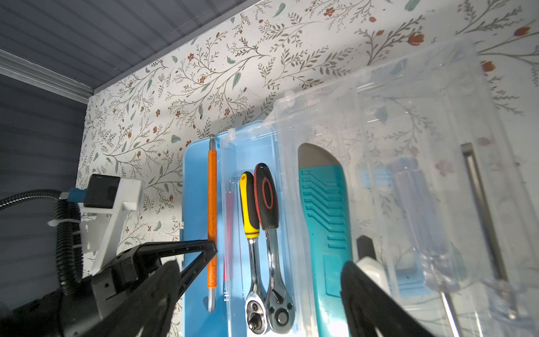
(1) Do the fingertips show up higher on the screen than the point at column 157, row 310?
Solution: yes
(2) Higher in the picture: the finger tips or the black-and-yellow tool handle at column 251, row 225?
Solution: the black-and-yellow tool handle at column 251, row 225
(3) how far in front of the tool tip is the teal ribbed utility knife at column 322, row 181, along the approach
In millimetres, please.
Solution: 58 mm
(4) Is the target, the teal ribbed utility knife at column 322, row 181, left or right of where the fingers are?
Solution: right
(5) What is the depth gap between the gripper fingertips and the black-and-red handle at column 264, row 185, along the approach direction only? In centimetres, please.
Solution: 10.5 cm
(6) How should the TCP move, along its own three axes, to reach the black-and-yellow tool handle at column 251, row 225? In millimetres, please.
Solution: 7 mm to the left, 56 mm down and 89 mm forward
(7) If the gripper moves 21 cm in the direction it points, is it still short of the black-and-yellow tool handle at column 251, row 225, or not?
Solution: no
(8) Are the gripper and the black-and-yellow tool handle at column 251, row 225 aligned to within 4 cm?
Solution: no
